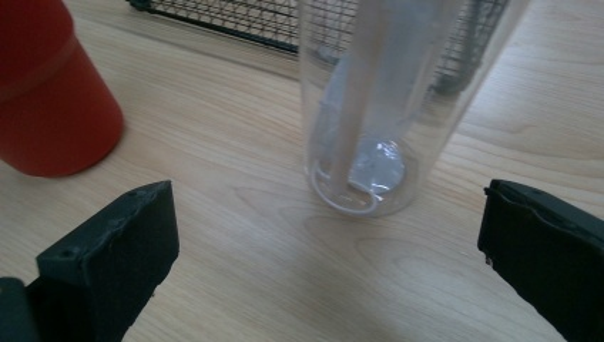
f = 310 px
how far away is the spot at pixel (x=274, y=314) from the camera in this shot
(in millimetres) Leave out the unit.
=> 144
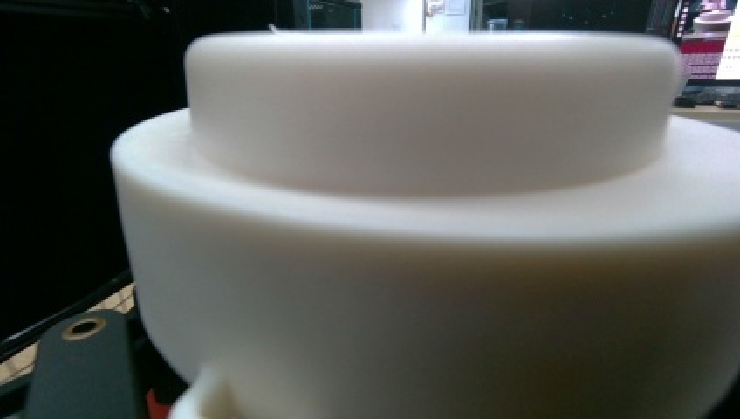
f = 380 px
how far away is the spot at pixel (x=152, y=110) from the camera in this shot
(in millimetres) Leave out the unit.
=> 1248
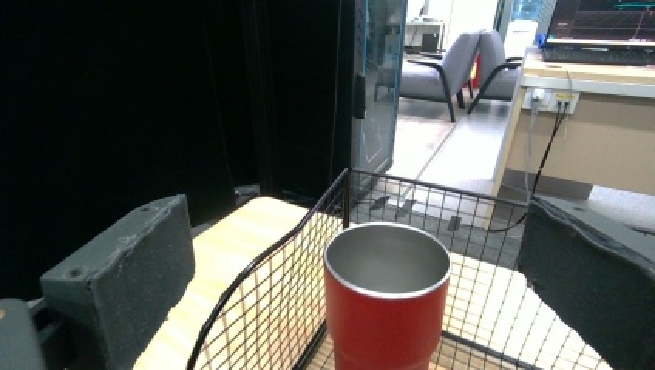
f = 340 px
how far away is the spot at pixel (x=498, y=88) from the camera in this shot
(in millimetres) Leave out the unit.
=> 3132
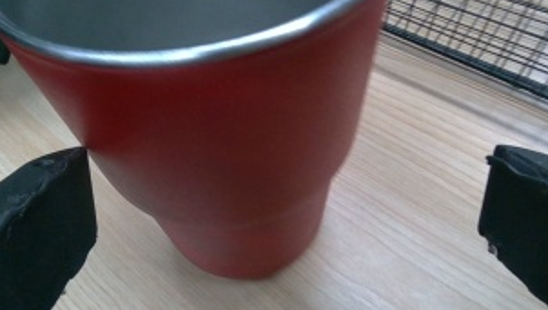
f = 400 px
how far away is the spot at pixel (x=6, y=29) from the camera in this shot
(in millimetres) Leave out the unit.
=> 61
